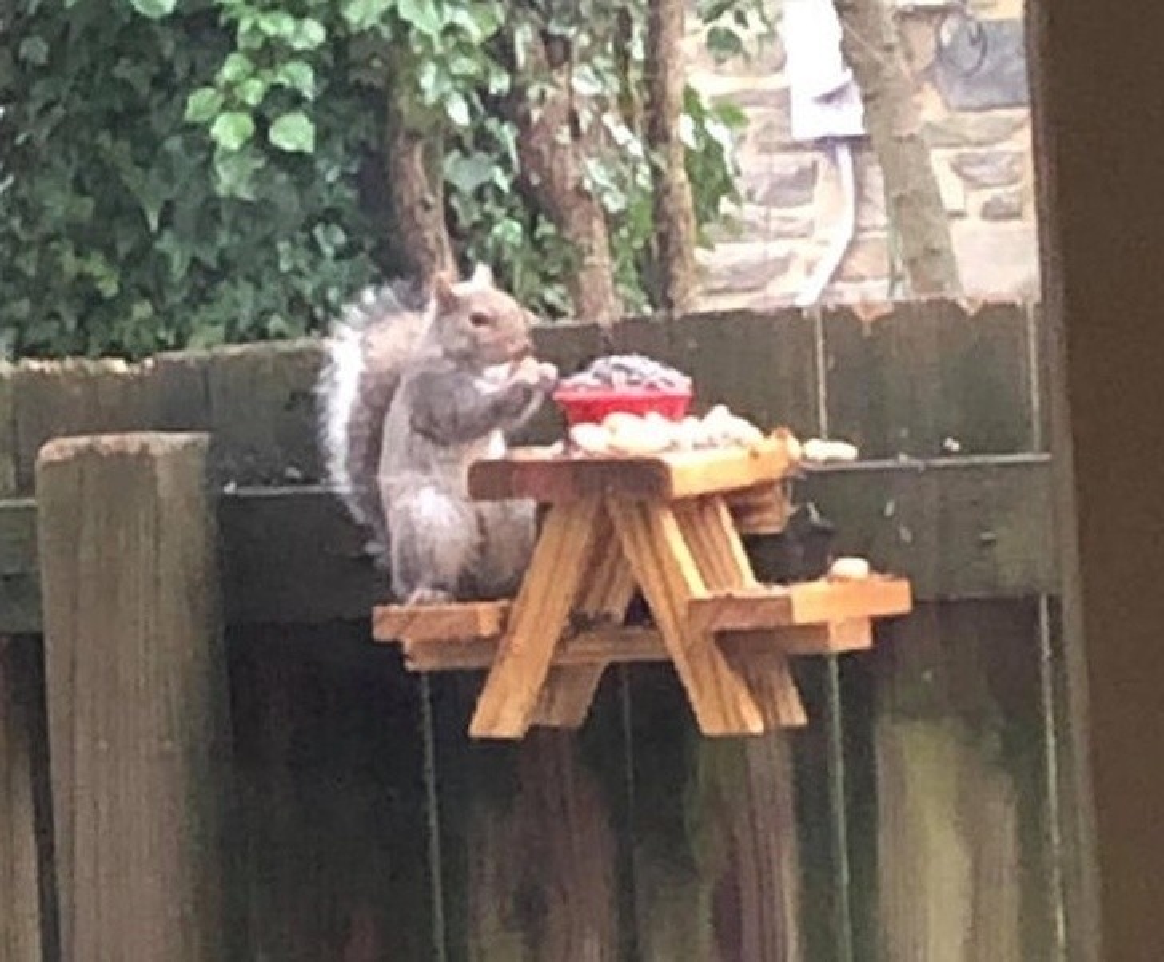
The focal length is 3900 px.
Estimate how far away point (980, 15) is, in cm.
269.3
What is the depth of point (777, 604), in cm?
236.5
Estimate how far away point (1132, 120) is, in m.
1.509
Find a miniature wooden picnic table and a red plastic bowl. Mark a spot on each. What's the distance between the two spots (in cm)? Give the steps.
Miniature wooden picnic table: pixel (672, 577), depth ≈ 239.6 cm
Red plastic bowl: pixel (619, 403), depth ≈ 245.6 cm
Offset in the image plane ≈ 11.3 cm
Depth offset = 245.6 − 239.6 = 6.0 cm
Straight-line distance = √(offset in the image plane² + depth offset²) = √(11.3² + 6.0²) = 12.8 cm
